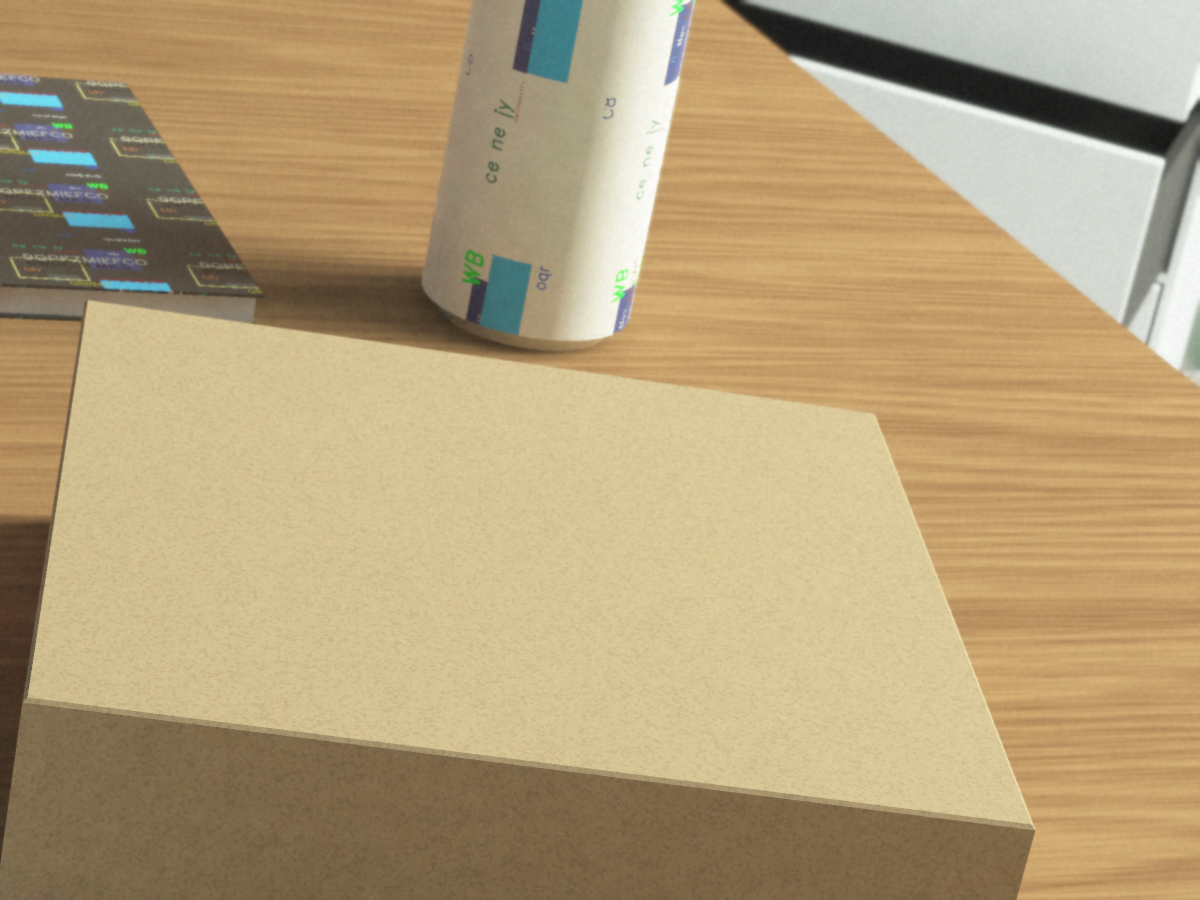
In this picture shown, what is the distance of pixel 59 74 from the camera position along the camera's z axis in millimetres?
1169

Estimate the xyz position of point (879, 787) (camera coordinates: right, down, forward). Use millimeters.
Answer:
(55, 67, 675)

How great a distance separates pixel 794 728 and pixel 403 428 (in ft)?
0.481

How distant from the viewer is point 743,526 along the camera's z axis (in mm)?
779

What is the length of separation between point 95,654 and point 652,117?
0.377 m

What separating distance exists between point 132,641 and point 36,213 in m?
0.367

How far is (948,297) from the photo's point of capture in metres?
1.131

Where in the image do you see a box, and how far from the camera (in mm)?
(484, 640), 701 mm

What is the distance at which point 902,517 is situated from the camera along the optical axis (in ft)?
2.627

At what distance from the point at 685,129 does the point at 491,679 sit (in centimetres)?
58.6

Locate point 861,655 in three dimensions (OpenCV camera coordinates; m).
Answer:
(0.056, 0.044, 0.728)

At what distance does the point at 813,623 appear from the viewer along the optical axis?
2.422 feet

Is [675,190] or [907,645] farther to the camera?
[675,190]

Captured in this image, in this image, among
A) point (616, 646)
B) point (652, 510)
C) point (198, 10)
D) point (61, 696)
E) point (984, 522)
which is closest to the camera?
point (61, 696)

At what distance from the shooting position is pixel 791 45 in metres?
2.685

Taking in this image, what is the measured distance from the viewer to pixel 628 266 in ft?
3.339

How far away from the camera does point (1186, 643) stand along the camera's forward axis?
0.913 metres

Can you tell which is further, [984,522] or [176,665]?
[984,522]
